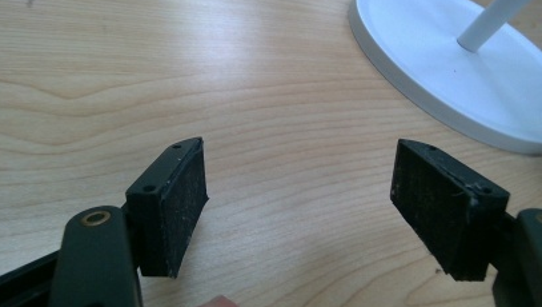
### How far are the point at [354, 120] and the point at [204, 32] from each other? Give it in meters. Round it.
About 0.11 meters.

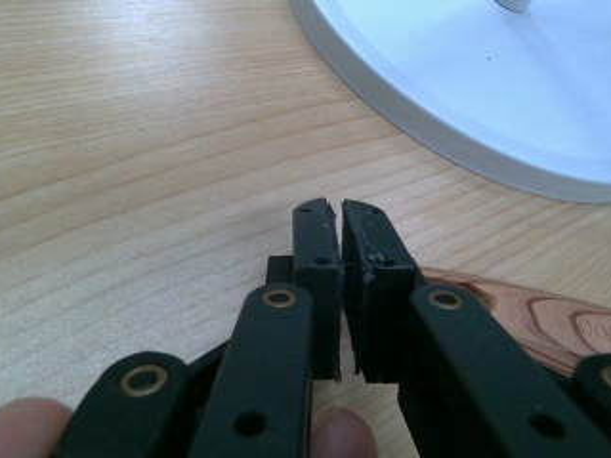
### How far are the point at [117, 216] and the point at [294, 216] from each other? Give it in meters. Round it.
About 0.05 meters.

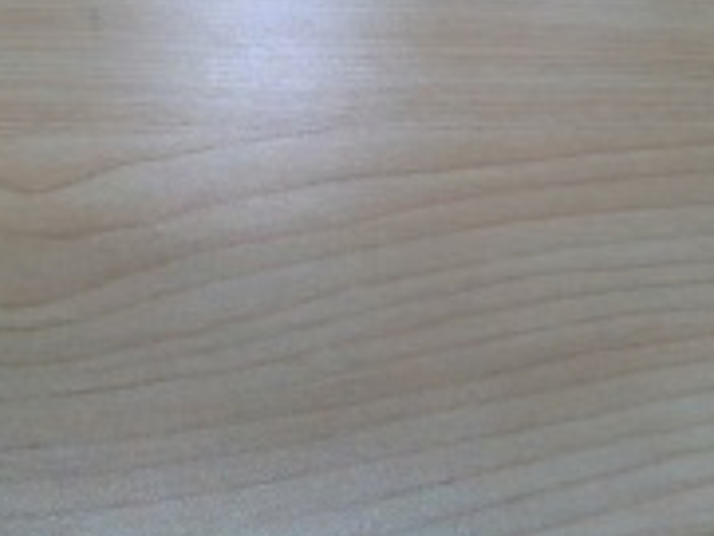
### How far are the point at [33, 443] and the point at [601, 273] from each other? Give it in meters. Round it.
About 0.10 meters.

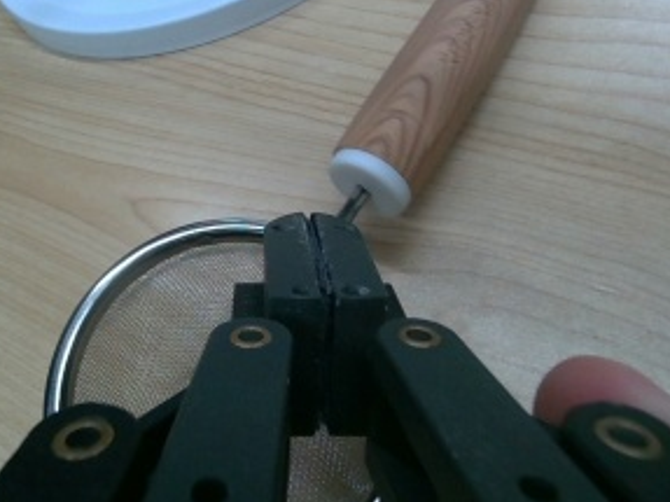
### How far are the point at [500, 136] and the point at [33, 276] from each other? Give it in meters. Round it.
About 0.14 meters.

